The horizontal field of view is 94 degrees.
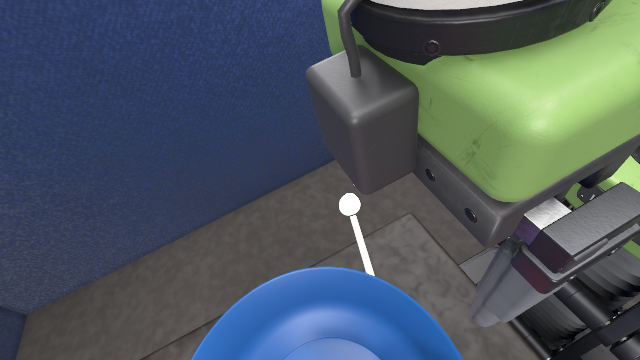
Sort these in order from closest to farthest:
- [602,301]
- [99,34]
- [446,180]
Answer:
[446,180] → [602,301] → [99,34]

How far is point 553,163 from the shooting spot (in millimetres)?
61

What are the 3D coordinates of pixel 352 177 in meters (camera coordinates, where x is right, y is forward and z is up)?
(0.011, 0.100, 0.001)

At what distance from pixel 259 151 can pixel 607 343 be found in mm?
1457

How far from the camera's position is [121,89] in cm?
117.4

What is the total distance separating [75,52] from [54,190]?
63.6 centimetres

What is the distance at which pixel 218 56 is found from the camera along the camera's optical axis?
1.244m

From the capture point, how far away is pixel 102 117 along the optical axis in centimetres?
120.8

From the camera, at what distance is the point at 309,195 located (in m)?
1.775

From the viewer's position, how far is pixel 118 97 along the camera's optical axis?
1.187m

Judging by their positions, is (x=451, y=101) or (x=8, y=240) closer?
(x=451, y=101)

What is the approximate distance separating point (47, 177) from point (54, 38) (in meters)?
0.593

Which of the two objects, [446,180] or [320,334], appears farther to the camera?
[320,334]

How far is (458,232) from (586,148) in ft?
4.930

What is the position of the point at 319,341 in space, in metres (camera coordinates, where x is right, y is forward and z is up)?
(-0.001, 0.575, -0.309)

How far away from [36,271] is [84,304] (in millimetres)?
287

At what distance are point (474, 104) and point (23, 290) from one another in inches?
88.87

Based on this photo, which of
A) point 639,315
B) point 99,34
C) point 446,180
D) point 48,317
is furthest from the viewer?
point 48,317

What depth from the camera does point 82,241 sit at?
1.528 meters

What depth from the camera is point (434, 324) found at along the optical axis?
440 millimetres

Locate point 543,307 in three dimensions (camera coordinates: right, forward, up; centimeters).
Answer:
(52.5, 70.7, -30.0)

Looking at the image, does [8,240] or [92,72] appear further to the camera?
[8,240]

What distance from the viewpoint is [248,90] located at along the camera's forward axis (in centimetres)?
139.0
